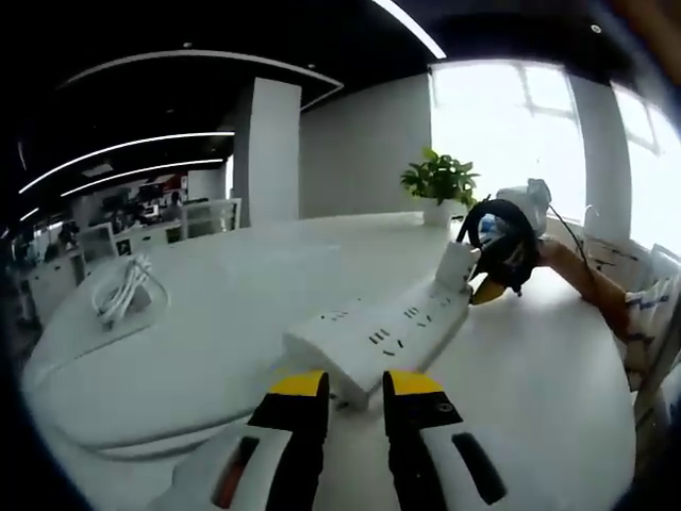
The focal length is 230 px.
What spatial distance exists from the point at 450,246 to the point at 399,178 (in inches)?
98.21

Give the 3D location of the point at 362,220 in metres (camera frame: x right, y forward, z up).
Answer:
(0.057, 1.015, 0.202)

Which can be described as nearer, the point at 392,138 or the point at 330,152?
the point at 392,138

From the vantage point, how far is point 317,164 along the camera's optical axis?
3.305 metres

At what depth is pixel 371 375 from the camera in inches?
4.72

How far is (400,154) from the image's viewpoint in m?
2.364

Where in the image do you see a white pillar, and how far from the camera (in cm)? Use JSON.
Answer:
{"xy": [275, 150], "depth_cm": 247.3}

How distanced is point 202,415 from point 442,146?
103.02 inches

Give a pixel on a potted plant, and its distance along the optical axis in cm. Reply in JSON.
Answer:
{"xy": [441, 183], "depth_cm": 85.7}

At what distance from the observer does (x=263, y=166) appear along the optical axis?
2.417m

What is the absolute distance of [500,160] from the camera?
163.4cm

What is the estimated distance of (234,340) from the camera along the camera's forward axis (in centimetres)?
18.3

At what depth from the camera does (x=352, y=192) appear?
296.2 cm

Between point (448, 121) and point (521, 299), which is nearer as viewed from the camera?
point (521, 299)

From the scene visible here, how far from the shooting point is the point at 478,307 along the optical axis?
0.789 ft

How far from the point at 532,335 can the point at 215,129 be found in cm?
553.1

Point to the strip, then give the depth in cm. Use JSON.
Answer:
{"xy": [383, 336], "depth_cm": 14.6}

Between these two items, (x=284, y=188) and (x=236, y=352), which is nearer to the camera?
(x=236, y=352)

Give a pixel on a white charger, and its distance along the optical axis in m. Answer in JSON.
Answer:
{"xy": [458, 263], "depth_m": 0.216}

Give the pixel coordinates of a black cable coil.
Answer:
(498, 240)

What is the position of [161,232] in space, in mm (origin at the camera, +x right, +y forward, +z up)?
(-1731, 1505, 299)

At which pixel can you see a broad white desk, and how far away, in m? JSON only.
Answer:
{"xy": [212, 319], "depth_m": 0.214}

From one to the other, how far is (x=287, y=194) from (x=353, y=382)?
9.773 feet
